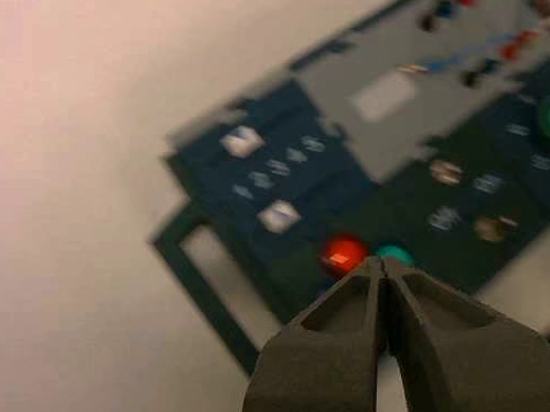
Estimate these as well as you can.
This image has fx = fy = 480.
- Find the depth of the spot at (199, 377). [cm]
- 39.1 cm
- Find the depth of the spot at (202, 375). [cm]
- 39.1 cm
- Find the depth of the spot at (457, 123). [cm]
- 34.9 cm
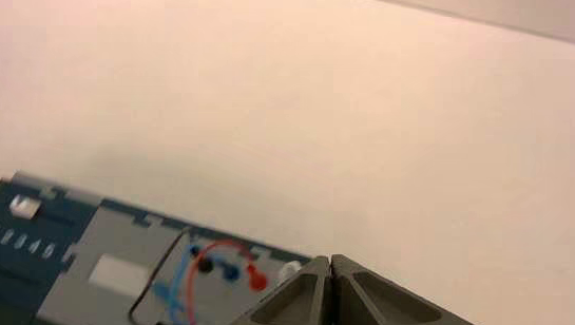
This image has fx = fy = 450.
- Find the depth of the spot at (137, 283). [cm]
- 35.4 cm
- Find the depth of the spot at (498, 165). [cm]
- 46.7 cm
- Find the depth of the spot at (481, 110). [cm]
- 50.7 cm
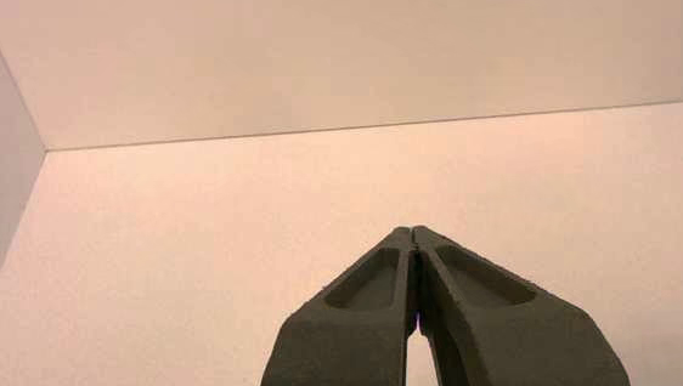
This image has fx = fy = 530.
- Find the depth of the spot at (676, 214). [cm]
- 57.7 cm
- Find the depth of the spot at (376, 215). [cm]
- 58.0 cm
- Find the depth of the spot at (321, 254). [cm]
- 54.7 cm
